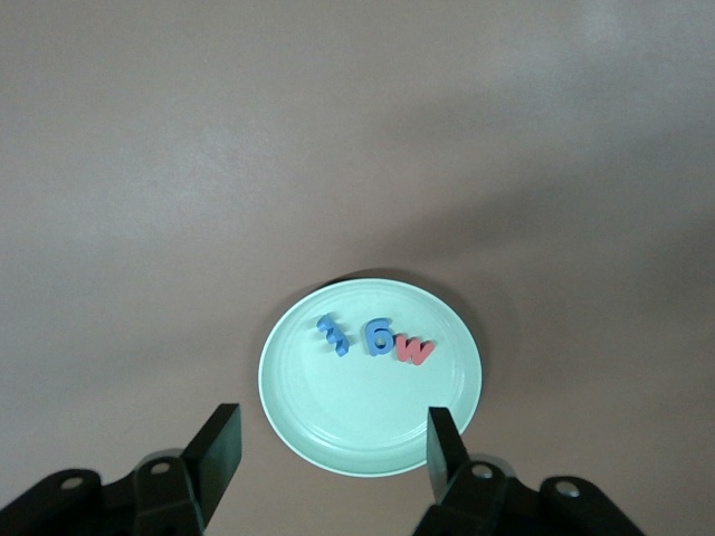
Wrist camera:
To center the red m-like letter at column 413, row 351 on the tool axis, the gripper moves 5.8 centimetres to the right and 2.9 centimetres down.
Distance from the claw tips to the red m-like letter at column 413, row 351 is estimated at 23.8 centimetres.
